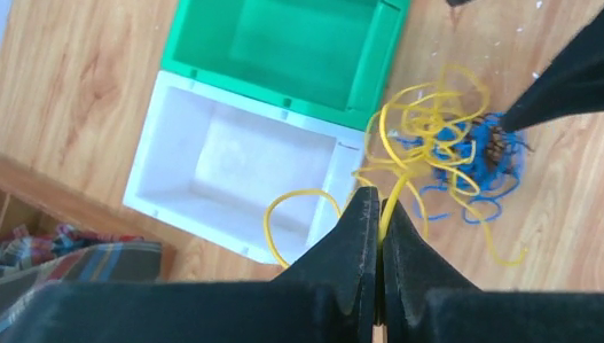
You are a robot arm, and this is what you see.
Measured in 3D, the distance from the point at column 124, row 266 to the point at column 237, row 239 is 4.5 in.
The direct distance between the point at column 573, row 271 and the point at column 525, row 250 works out to 1.6 in.
The point at column 549, row 92 is at a depth of 7.0 in.
The point at column 124, row 266 is farther from the camera than the point at column 525, row 250 by 2.5 in.
